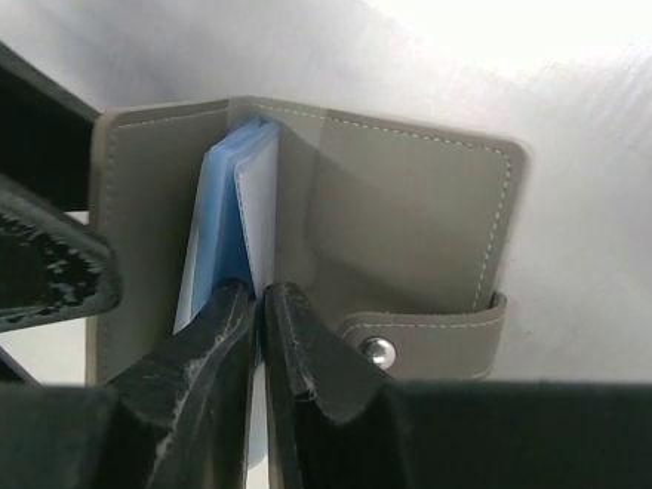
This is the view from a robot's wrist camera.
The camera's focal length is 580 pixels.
For this image, determine the depth of point <554, 157>. A rough figure will do.
About 16 cm.
Please verify whether the lens is less than 10 cm from point <28, 135>. Reply YES or NO.
NO.
What's the straight distance from point <171, 180> over to point <554, 157>? A rough figure will do.
About 10 cm.
